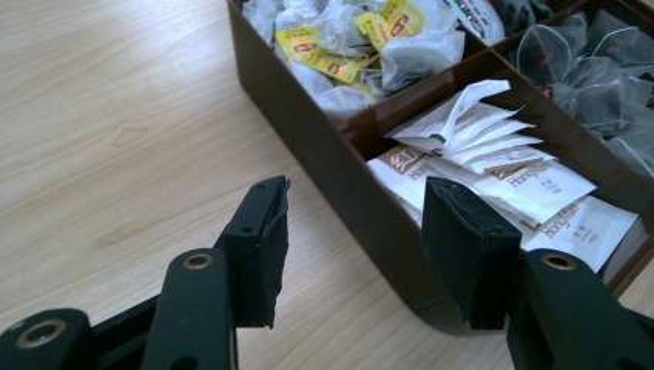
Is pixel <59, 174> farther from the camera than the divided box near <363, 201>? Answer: Yes
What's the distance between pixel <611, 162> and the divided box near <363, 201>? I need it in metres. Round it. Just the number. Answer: 0.14
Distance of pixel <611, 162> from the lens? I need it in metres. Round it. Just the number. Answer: 0.18
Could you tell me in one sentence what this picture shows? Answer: A black two-fingered gripper is held over a light wooden surface, with one finger over the edge of a dark brown divided box holding white paper packets and small translucent bags, some with yellow tags.
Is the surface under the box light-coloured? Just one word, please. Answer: Yes
